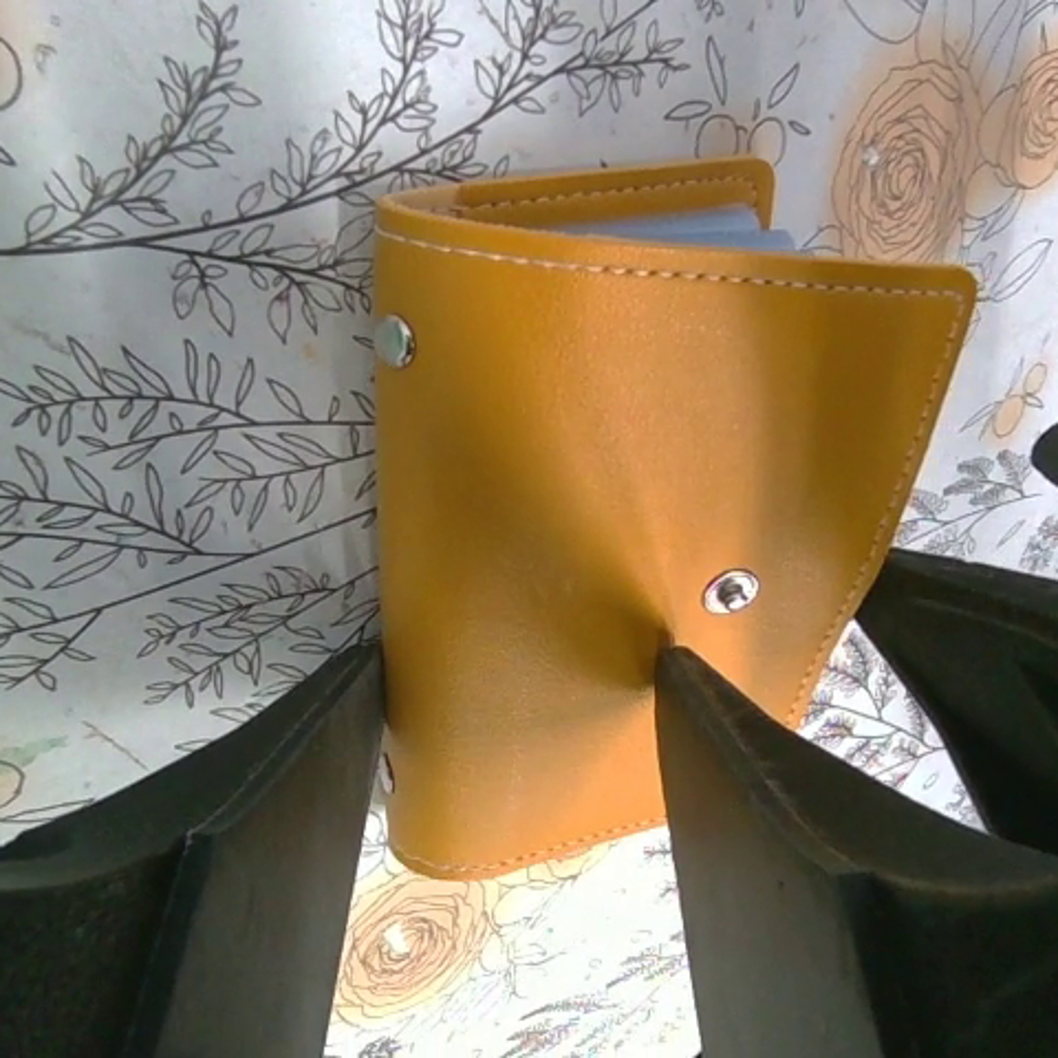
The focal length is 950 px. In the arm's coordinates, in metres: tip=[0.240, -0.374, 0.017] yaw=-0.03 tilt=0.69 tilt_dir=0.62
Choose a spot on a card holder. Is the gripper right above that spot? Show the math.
Card holder: pixel (660, 397)
Spot straight below the gripper: (517, 658)
Gap right in the image ≈ 0.010 m
Gap up in the image ≈ 0.046 m
Image right, in the arm's axes = (cos(yaw), sin(yaw)) = (cos(-0.03), sin(-0.03)) = (1.000, -0.030)
Image up, in the arm's axes = (-sin(yaw), cos(yaw)) = (0.030, 1.000)
Move = gap right · image right + gap up · image up = 0.010 · (1.000, -0.030) + 0.046 · (0.030, 1.000) = (0.011, 0.046) m
Goal = tip + move = (0.240, -0.374) + (0.011, 0.046) = (0.251, -0.328) m
Distance to move = √(0.011² + 0.046²) = 0.047 m
Lined up (within 0.02 m)? 0.047 ≥ 0.02, so no
